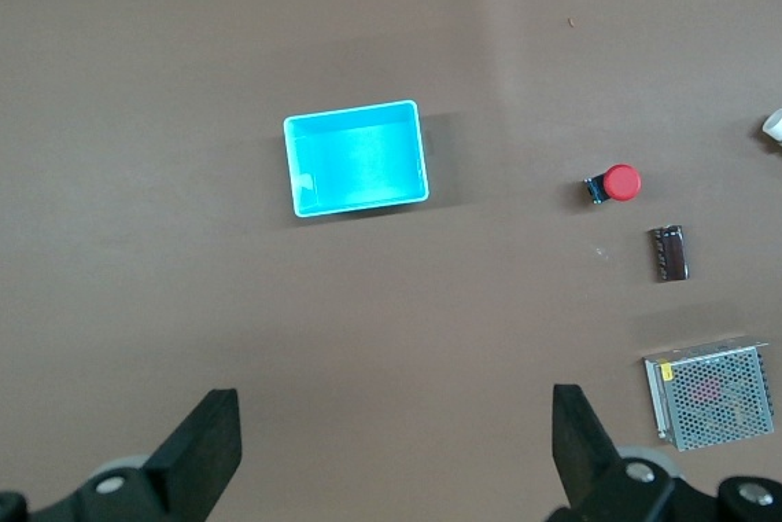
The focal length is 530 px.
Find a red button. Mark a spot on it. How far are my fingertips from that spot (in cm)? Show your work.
Where the fingertips would meet: pixel (398, 399), depth ~ 16.4 cm
Red button: pixel (622, 182), depth ~ 55.0 cm
Ahead = object depth - fingertip depth = 55.0 - 16.4 = 38.6 cm
Right of the fingertips ~ 20.7 cm
Down from the fingertips ~ -7.9 cm
Distance = sqrt(ahead**2 + right**2 + down**2) = sqrt(38.6**2 + 20.7**2 + (-7.9)**2) = 44.5 cm
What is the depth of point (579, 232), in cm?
62.8
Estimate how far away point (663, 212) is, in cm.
62.7
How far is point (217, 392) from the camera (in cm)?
14.6
